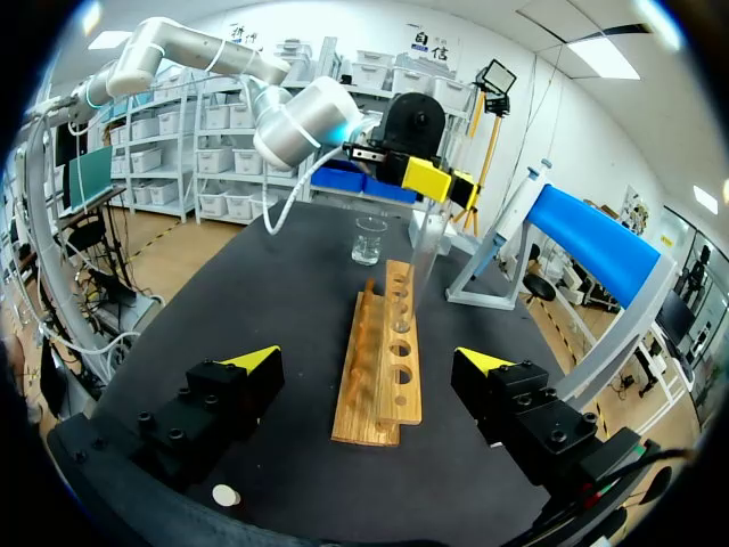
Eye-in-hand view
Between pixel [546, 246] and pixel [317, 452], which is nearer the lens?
Pixel [317, 452] is closer.
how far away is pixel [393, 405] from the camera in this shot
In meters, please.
Pixel [393, 405] sits about 0.16 m away.
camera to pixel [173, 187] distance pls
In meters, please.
Approximately 2.05 m.
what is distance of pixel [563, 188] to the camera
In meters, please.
It's roughly 2.13 m from the lens.
